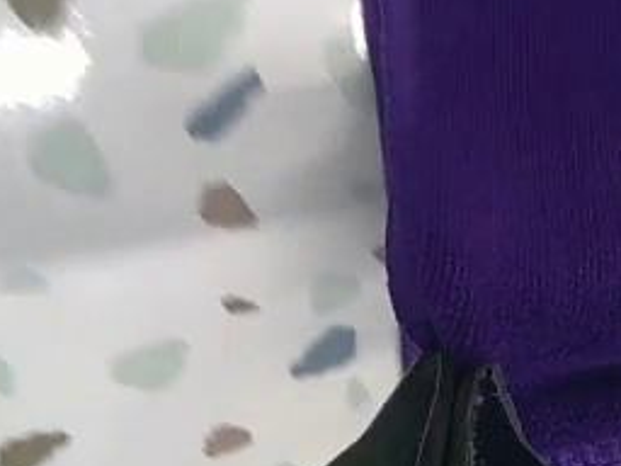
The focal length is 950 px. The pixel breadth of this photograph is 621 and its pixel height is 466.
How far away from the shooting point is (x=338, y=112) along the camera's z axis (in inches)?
6.91

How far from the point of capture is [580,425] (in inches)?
5.95

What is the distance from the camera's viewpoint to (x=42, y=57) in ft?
0.55

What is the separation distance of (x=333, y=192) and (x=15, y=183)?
55 mm

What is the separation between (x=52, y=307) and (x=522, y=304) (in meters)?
0.09

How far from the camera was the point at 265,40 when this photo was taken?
168 mm

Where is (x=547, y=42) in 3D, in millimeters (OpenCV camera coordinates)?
(41, -33, 161)

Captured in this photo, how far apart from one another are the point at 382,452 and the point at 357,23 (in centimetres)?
8.9

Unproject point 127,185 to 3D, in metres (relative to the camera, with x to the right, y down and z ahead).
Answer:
(-0.032, -0.009, 0.179)

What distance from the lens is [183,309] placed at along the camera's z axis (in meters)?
0.19

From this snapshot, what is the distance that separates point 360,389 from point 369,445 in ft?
0.34

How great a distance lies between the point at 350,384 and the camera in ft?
0.68

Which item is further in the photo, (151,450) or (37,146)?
(151,450)

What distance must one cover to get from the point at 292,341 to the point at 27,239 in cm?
5.3

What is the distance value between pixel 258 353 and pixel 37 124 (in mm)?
62

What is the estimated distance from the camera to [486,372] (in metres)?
0.13

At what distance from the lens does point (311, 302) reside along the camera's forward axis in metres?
0.20

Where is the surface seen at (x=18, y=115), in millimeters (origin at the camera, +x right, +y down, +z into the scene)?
(-48, -20, 171)

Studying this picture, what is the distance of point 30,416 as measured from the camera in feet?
0.66

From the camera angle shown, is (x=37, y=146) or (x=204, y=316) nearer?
(x=37, y=146)

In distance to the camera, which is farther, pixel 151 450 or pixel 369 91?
pixel 151 450
